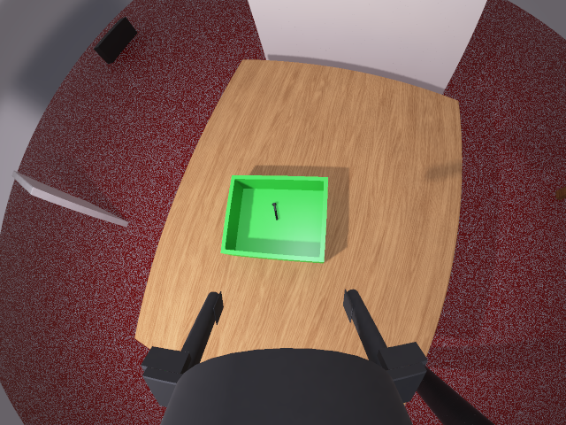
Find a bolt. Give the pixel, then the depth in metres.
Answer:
(275, 210), 0.399 metres

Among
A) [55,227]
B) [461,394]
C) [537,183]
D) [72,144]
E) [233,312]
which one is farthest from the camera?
[72,144]

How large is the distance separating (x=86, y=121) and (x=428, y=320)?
2934 millimetres

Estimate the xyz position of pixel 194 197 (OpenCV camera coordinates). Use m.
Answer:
(-0.171, -0.028, 0.441)

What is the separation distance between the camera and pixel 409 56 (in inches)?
18.60

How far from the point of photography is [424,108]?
1.349 ft

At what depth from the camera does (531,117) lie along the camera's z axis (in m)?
1.055

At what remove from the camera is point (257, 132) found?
45.4 centimetres

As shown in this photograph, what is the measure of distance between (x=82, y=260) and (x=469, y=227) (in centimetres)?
255.4

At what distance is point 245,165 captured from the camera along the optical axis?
0.440m

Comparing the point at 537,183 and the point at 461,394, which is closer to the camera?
the point at 461,394

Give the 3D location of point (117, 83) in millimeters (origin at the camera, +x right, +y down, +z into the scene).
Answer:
(-1724, -1338, 1826)

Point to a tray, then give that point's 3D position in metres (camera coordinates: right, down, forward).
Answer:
[262, 224], at (-0.035, 0.020, 0.403)

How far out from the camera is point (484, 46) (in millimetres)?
1273

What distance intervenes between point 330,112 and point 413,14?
33.0 centimetres

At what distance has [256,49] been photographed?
5.088 feet

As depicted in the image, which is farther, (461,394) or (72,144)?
(72,144)

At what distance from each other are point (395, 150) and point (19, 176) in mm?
1675

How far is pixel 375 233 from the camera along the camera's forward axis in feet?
1.218
